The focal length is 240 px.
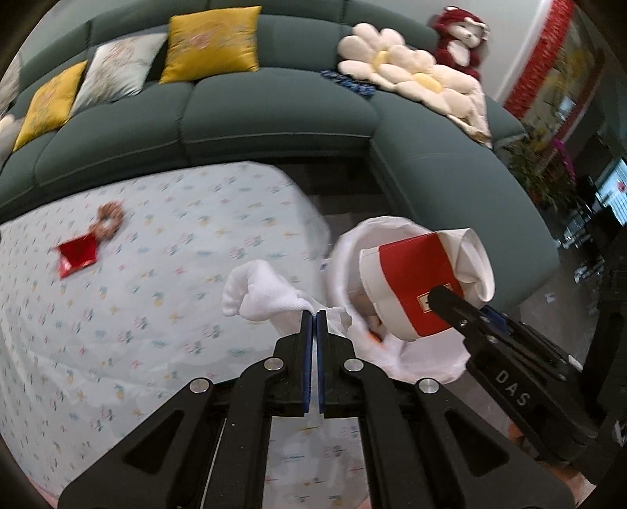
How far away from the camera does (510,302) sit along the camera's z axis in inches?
18.95

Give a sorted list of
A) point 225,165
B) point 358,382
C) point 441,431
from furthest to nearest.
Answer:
point 225,165
point 358,382
point 441,431

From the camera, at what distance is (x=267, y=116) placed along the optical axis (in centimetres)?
66.8

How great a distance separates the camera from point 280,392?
6.9 cm

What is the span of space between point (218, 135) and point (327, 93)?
0.428 m

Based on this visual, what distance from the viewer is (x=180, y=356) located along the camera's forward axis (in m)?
0.223

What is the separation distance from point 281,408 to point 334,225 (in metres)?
0.911

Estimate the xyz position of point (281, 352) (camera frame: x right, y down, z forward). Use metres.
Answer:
(-0.013, 0.039, 0.088)

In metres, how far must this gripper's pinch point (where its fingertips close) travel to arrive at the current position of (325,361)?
0.048

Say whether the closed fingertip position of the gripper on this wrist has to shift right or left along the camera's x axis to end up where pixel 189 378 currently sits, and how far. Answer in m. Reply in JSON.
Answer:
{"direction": "left", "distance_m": 0.138}

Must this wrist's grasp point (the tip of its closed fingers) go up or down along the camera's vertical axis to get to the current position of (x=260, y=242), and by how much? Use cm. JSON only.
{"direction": "up", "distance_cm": 5.0}

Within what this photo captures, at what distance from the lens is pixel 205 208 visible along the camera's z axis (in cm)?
33.8

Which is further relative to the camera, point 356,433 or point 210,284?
point 210,284

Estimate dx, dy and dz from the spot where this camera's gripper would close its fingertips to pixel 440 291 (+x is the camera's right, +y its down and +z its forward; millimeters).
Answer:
(81, -11, 9)

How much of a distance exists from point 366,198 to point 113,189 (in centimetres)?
99.0

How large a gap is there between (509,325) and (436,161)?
66.3cm

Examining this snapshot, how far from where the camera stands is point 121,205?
1.008 feet

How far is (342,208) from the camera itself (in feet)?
3.336

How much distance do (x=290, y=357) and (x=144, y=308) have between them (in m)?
0.257

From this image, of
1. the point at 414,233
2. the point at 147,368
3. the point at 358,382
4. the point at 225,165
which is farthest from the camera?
the point at 225,165

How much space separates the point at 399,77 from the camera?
0.917 metres

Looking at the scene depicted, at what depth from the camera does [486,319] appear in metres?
0.106

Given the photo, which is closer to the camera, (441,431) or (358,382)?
(441,431)

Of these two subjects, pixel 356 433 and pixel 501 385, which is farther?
pixel 356 433

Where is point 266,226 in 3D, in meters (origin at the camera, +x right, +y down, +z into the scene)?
(-0.069, -0.040, 0.341)

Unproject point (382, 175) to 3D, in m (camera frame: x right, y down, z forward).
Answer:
(0.242, -0.279, 0.808)

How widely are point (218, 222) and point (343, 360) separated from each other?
299 mm
